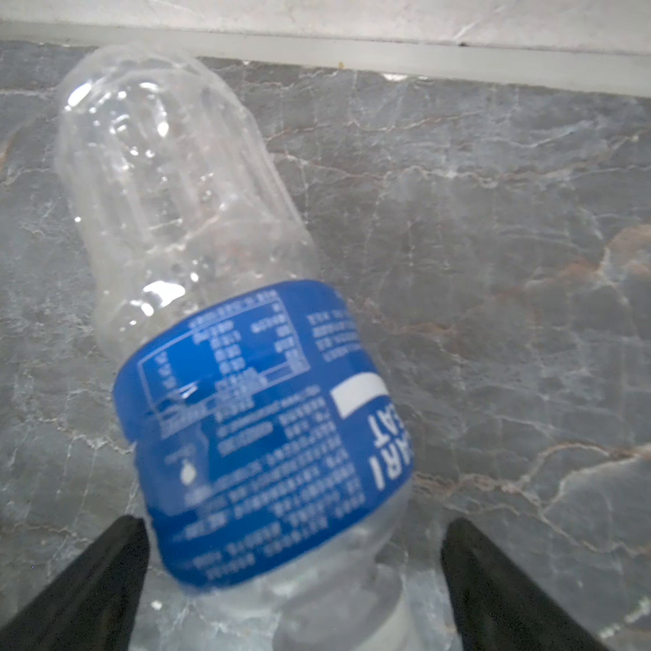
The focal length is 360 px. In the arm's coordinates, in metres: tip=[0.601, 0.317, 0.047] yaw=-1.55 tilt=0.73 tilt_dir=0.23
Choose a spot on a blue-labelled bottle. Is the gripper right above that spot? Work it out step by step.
Blue-labelled bottle: pixel (265, 428)
Going straight down, the gripper lands at: (291, 533)
Error right in the image ≈ 0.002 m
Error up in the image ≈ 0.026 m
Image right, in the arm's axes = (cos(yaw), sin(yaw)) = (cos(-1.55), sin(-1.55)) = (0.021, -1.000)
Image up, in the arm's axes = (-sin(yaw), cos(yaw)) = (1.000, 0.021)
Move = error right × image right + error up × image up = 0.002 × (0.021, -1.000) + 0.026 × (1.000, 0.021) = (0.026, -0.001) m
New position = tip + move = (0.601, 0.317) + (0.026, -0.001) = (0.627, 0.316) m
Distance to move = √(0.026² + (-0.001)²) = 0.026 m
Lined up (within 0.02 m)? 0.026 ≥ 0.02, so no
